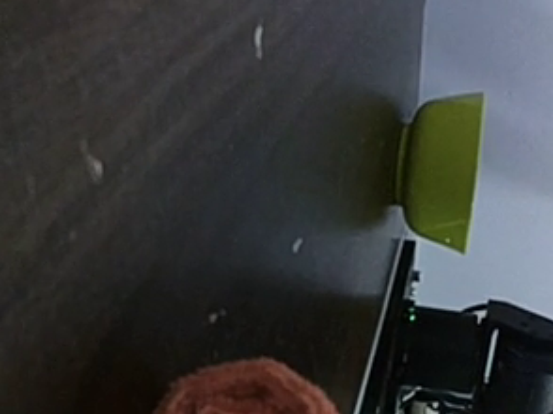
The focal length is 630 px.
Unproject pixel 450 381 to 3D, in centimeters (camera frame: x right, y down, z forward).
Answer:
(12.8, 12.7, 44.0)

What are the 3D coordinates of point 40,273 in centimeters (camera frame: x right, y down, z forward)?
(-2.6, 0.7, 6.6)

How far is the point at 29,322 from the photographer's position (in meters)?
0.07

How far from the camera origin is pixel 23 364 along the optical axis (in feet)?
0.21

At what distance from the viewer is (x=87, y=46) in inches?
2.77

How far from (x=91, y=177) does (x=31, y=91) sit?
1.6 cm

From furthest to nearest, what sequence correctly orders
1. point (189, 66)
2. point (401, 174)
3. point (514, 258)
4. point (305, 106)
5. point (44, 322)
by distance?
1. point (514, 258)
2. point (401, 174)
3. point (305, 106)
4. point (189, 66)
5. point (44, 322)

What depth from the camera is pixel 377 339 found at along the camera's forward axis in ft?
1.35

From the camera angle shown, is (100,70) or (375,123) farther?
(375,123)

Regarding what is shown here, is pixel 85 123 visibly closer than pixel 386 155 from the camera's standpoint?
Yes

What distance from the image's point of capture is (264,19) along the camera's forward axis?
129 millimetres

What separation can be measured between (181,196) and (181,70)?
20 millimetres

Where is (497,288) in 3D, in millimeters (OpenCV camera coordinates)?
(235, 85, 642)

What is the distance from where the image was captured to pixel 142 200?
88mm

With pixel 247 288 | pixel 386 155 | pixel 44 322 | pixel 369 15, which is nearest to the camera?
pixel 44 322

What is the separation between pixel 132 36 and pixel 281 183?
0.257ft

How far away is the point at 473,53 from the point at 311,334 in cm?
40.9

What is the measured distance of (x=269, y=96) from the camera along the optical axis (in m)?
0.14

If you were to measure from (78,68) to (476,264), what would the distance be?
0.61 meters

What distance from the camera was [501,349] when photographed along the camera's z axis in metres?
0.41

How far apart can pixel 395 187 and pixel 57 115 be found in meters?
0.36

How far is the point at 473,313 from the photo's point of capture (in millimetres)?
457

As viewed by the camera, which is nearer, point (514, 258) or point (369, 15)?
point (369, 15)
